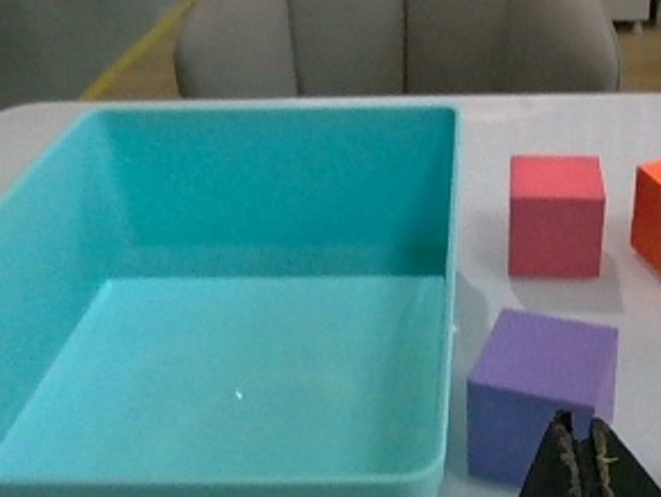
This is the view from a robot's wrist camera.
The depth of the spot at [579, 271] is 22 inches.
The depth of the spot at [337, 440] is 18 inches.
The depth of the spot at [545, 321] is 17 inches.
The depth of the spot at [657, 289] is 22 inches.
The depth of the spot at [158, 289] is 24 inches.
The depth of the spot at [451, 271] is 16 inches.
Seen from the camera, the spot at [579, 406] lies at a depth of 15 inches.
